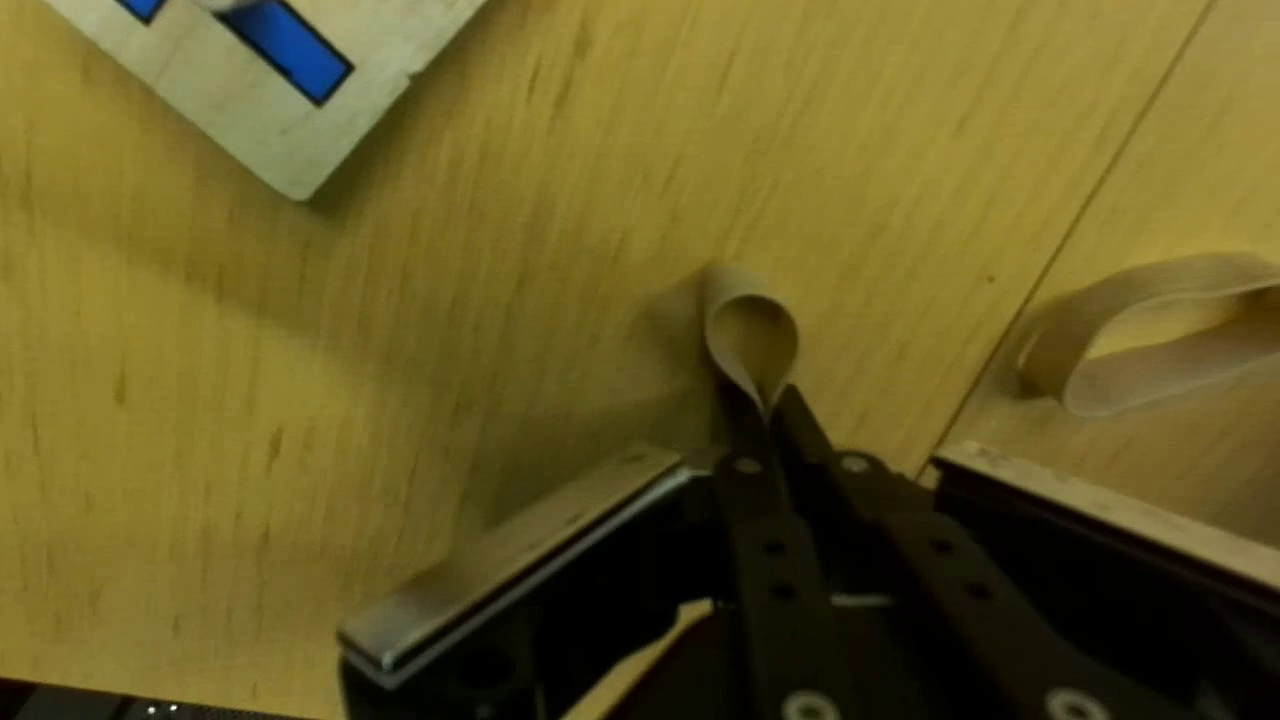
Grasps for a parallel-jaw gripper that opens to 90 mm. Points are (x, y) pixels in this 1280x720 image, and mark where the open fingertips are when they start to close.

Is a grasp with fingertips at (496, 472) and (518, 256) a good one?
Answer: No

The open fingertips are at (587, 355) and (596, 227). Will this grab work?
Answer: No

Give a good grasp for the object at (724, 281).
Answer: [[683, 376], [768, 225]]

